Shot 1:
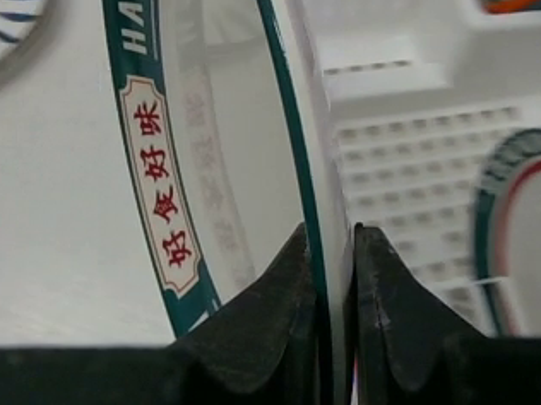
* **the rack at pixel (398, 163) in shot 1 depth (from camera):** 52.4 centimeters
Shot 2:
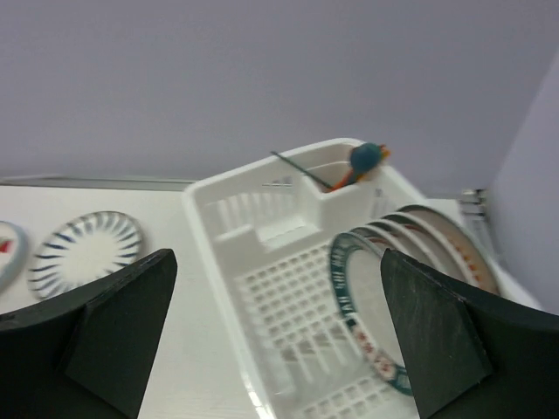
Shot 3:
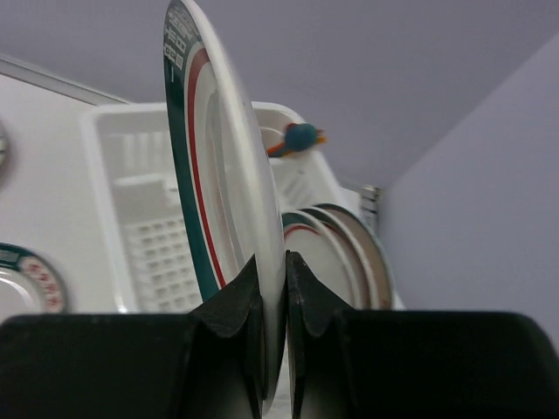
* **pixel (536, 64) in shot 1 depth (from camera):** 50.3 centimeters
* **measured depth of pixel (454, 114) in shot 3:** 55.7 centimeters
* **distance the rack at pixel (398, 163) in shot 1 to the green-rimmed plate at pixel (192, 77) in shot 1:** 30.4 centimeters
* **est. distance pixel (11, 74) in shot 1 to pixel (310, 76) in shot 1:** 48.5 centimeters
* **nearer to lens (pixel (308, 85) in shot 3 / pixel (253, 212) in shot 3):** Pixel (253, 212) in shot 3
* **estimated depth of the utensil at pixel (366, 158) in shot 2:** 50.8 centimeters
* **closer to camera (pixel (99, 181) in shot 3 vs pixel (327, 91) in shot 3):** Pixel (99, 181) in shot 3
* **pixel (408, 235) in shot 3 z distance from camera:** 63.1 centimeters
